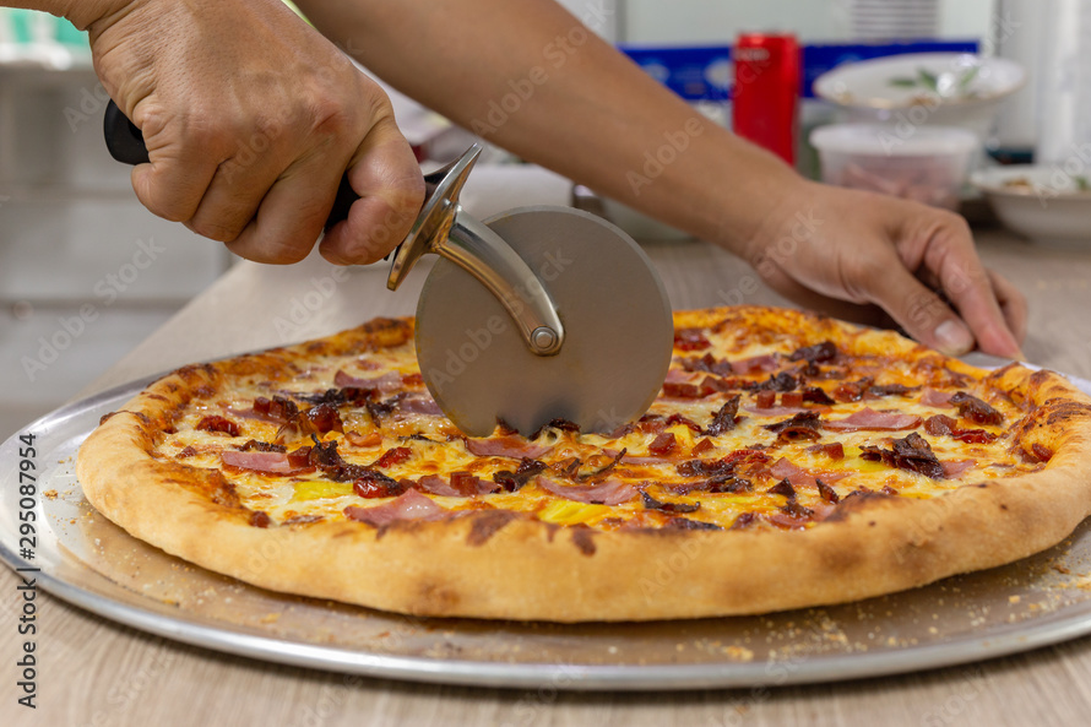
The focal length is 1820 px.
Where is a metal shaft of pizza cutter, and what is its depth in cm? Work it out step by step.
Position in the image: (478, 258)
Opposite edges: (427, 174), (559, 348)
Span in the image = sqrt((559 - 427)^2 + (348 - 174)^2) = 218 px
Real span: about 8.5 cm
Depth = focal length * real span / span in the image = 1820 * 8.5 / 218 = 71.0 cm
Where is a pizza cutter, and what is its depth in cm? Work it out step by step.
Position in the image: (516, 308)
Opposite edges: (109, 107), (663, 376)
Span in the image = sqrt((663 - 109)^2 + (376 - 107)^2) = 616 px
Real span: about 24.6 cm
Depth = focal length * real span / span in the image = 1820 * 24.6 / 616 = 72.7 cm
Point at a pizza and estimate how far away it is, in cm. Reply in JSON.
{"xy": [614, 505], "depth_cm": 64.2}
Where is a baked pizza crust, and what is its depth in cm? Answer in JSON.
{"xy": [600, 558], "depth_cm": 57.8}
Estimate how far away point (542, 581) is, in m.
0.575
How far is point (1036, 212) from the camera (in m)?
1.153
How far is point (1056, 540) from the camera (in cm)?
61.6
